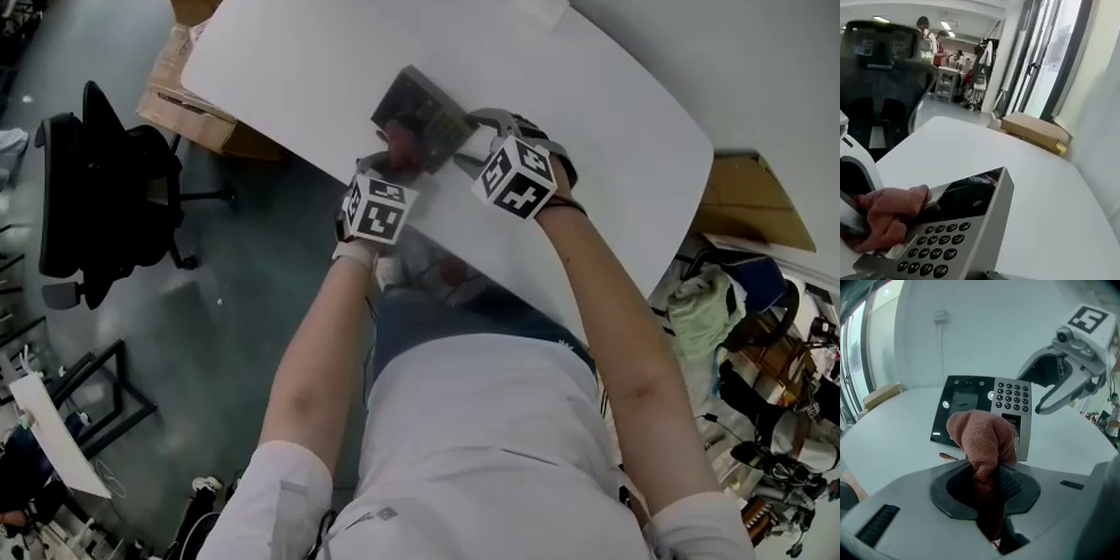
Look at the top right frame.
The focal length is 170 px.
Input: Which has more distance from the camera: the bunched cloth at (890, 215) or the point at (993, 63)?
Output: point at (993, 63)
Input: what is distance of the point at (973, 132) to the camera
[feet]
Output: 2.1
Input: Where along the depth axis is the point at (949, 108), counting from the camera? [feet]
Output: 12.0
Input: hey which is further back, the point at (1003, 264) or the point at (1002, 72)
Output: point at (1002, 72)
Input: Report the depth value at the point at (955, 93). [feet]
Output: 13.7
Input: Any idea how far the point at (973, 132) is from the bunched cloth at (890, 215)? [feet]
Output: 1.7
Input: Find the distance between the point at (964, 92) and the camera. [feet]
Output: 13.3
